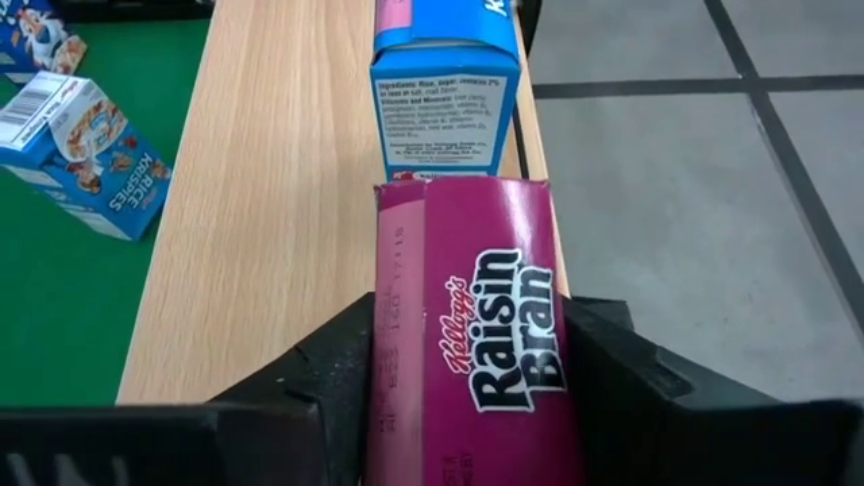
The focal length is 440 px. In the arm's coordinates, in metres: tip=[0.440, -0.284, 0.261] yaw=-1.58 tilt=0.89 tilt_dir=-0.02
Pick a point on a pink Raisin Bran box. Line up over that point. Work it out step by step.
Pink Raisin Bran box: pixel (466, 339)
Where the gripper would land: (471, 313)
Error right in the image ~ -0.004 m
Error up in the image ~ -0.014 m
Image right, in the arm's axes = (cos(yaw), sin(yaw)) = (cos(-1.58), sin(-1.58)) = (-0.009, -1.000)
Image up, in the arm's axes = (-sin(yaw), cos(yaw)) = (1.000, -0.009)
Move = error right * image right + error up * image up = -0.004 * (-0.009, -1.000) + (-0.014) * (1.000, -0.009) = (-0.014, 0.004) m
New position = tip + move = (0.440, -0.284) + (-0.014, 0.004) = (0.426, -0.280) m
Length of the move = sqrt((-0.014)**2 + 0.004**2) = 0.015 m
Lined up to begin with (within 0.02 m)? 0.015 < 0.02, so yes
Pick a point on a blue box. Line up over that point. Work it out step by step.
Blue box: pixel (444, 95)
Where the gripper would land: (471, 313)
Error right in the image ~ -0.007 m
Error up in the image ~ 0.060 m
Image right, in the arm's axes = (cos(yaw), sin(yaw)) = (cos(-1.58), sin(-1.58)) = (-0.009, -1.000)
Image up, in the arm's axes = (-sin(yaw), cos(yaw)) = (1.000, -0.009)
Move = error right * image right + error up * image up = -0.007 * (-0.009, -1.000) + 0.060 * (1.000, -0.009) = (0.060, 0.006) m
New position = tip + move = (0.440, -0.284) + (0.060, 0.006) = (0.500, -0.278) m
Length of the move = sqrt(0.060**2 + 0.006**2) = 0.060 m
Lined up to begin with (within 0.02 m)? 0.060 >= 0.02, so no
